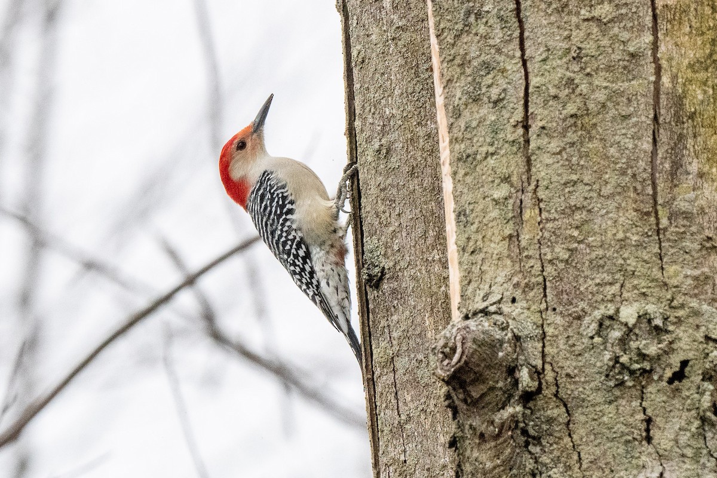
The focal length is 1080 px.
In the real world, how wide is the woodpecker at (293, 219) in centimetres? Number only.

8.6

